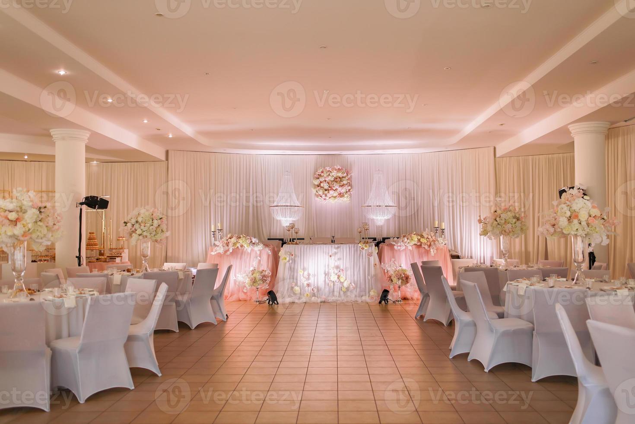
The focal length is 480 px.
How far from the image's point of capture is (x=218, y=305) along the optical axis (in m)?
7.76

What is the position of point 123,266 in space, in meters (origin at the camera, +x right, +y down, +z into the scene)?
(-3.36, 0.94, 8.37)

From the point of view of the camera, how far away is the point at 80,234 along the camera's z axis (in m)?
8.62

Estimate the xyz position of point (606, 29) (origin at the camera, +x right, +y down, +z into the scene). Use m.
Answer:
(2.93, -1.85, 4.90)

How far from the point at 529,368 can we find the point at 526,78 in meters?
4.07

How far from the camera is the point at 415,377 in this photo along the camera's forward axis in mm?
4844

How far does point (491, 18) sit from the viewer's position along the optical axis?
4.99 meters

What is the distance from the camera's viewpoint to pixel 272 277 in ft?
34.5

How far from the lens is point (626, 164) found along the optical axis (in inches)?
372

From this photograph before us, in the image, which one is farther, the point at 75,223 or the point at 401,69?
the point at 75,223

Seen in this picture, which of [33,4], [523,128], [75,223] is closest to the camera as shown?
[33,4]

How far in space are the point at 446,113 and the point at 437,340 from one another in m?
4.58

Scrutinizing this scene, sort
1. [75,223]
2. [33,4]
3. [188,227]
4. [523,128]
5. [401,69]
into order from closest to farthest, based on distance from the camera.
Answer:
[33,4]
[401,69]
[75,223]
[523,128]
[188,227]

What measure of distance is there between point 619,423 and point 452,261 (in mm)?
5918

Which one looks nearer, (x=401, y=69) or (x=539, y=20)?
(x=539, y=20)

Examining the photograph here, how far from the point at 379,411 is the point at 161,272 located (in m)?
4.22

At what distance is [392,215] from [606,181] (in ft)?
16.9

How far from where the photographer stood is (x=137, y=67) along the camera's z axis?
637 cm

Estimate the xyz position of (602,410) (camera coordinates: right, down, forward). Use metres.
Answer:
(1.88, 1.31, 3.19)

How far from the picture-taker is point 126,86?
23.3 feet

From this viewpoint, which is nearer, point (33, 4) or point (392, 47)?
point (33, 4)

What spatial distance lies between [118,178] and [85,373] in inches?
355

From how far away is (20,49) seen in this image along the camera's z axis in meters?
5.28
